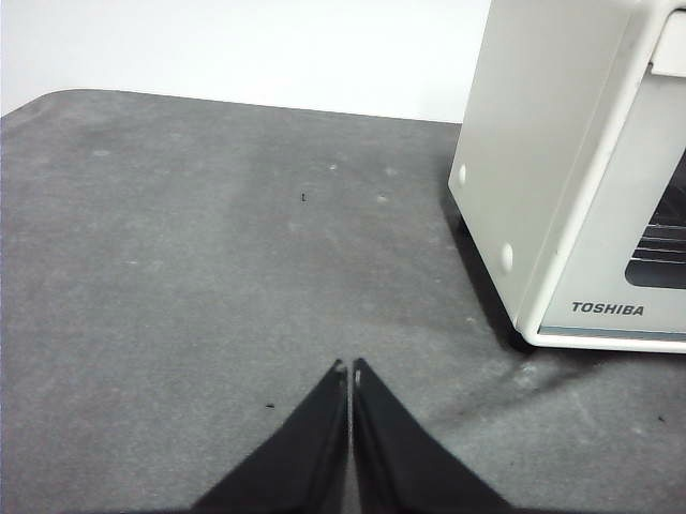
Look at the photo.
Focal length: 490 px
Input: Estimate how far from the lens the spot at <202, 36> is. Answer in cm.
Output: Approximately 62.1 cm.
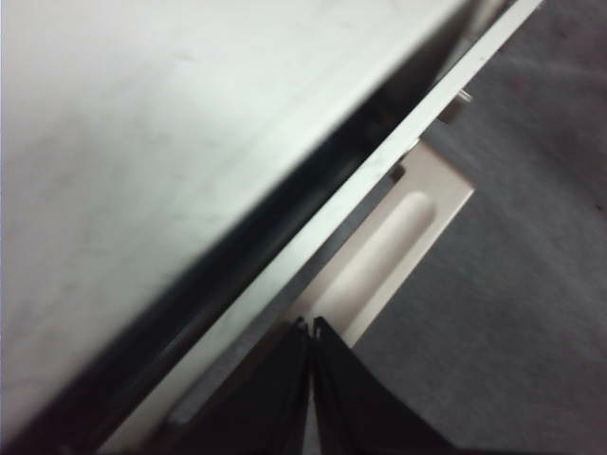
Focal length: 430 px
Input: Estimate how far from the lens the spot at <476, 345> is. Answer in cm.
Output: Approximately 31.6 cm.
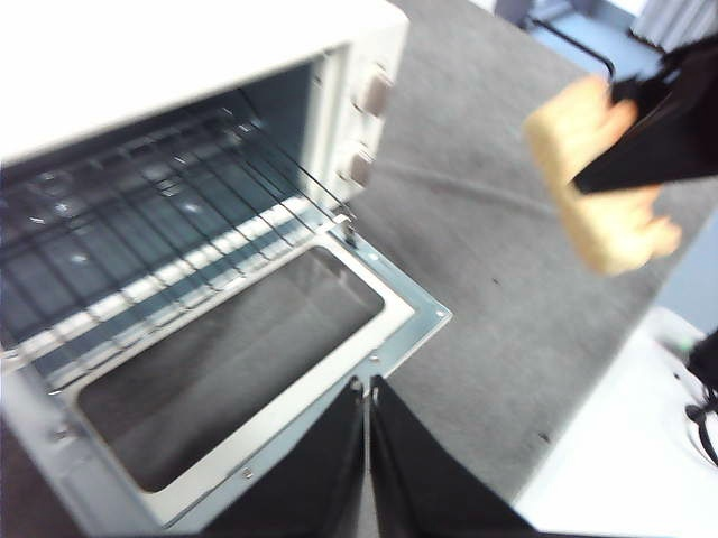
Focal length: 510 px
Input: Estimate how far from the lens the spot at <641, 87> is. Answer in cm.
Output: Approximately 24.0 cm.
